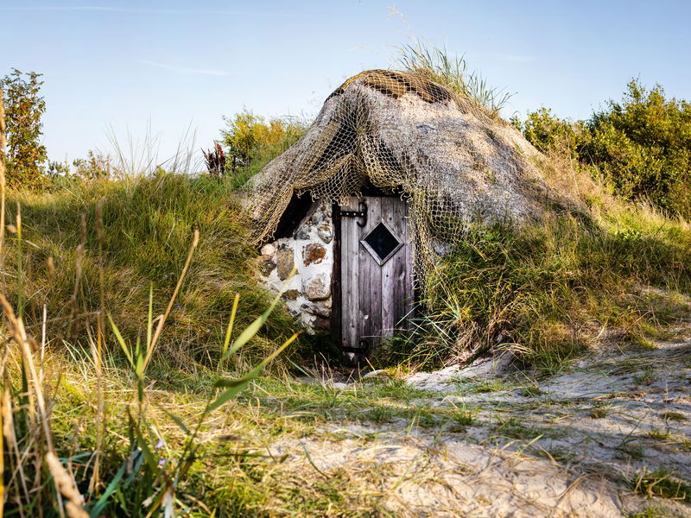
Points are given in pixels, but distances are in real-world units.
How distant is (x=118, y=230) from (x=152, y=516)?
4.82 metres

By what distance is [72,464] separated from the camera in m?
1.64

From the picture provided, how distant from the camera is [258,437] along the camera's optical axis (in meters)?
2.07

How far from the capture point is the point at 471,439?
2.35m

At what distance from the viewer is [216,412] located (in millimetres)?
2348

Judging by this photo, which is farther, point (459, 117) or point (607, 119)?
point (607, 119)

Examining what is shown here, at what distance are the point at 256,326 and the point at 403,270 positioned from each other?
5.48 metres

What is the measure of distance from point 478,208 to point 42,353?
460 centimetres

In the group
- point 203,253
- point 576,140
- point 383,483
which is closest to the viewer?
point 383,483

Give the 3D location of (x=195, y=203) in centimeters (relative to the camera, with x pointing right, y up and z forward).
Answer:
(-176, 66, 633)

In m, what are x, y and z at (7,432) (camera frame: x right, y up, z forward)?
(-0.78, -0.40, 1.25)

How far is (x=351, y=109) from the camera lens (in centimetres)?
624

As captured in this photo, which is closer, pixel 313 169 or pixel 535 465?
pixel 535 465

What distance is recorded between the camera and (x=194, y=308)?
533cm

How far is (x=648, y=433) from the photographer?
251 cm

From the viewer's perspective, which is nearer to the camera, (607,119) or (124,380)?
(124,380)

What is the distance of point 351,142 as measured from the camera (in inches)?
245

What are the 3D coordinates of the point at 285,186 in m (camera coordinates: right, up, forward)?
(-0.70, 0.85, 6.29)

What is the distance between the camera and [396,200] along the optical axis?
6566 mm

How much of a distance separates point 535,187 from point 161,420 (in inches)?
202

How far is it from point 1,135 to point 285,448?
1.40m

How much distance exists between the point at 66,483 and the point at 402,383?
11.8 feet

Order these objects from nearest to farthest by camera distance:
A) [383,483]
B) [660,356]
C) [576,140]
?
[383,483] < [660,356] < [576,140]
